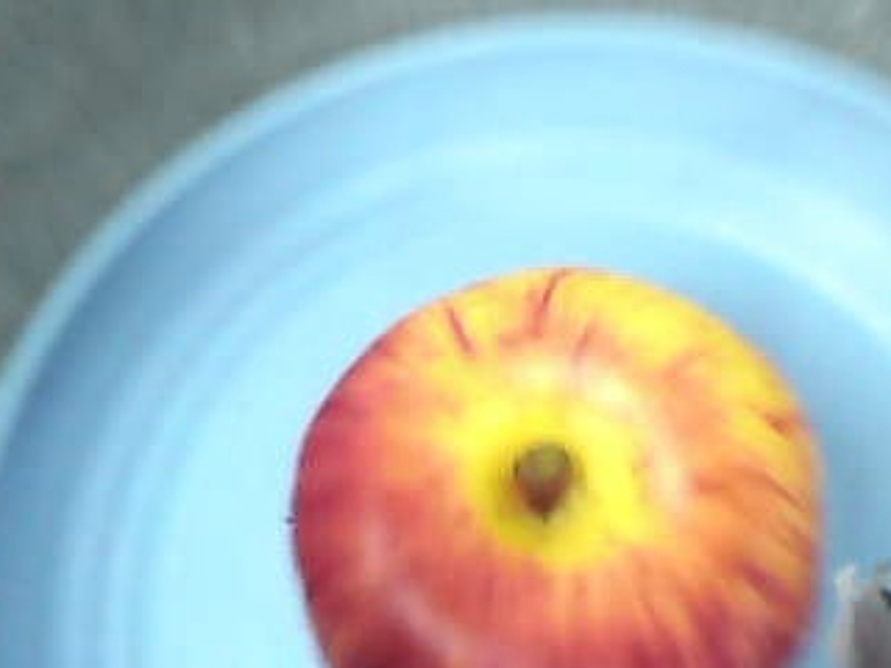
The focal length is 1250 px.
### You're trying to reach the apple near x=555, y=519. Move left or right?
right

